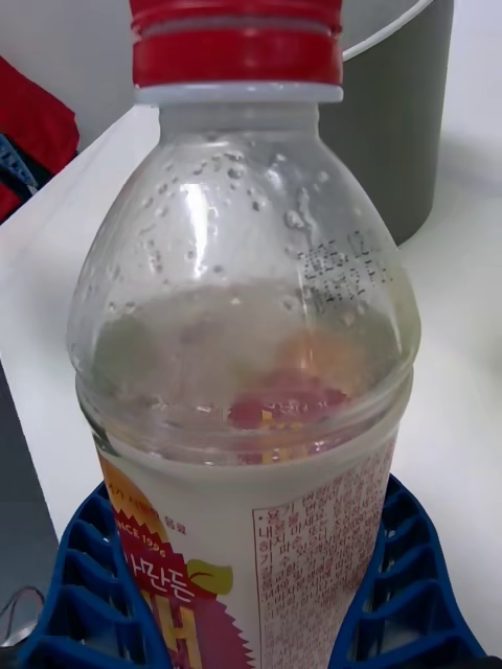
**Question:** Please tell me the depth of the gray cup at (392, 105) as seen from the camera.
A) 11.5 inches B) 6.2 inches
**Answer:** A

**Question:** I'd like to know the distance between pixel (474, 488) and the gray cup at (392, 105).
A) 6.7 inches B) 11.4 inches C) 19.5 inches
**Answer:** B

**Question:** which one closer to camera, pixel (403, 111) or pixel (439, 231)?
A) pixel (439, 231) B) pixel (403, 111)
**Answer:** B

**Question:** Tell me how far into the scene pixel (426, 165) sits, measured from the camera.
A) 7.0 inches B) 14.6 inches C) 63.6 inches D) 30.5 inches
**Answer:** B

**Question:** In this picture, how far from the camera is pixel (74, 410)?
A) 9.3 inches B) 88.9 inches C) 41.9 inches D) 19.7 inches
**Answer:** D

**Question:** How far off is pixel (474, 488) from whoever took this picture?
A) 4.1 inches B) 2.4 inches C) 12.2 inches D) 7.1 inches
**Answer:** C

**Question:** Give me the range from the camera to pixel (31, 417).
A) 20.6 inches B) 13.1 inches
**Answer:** A

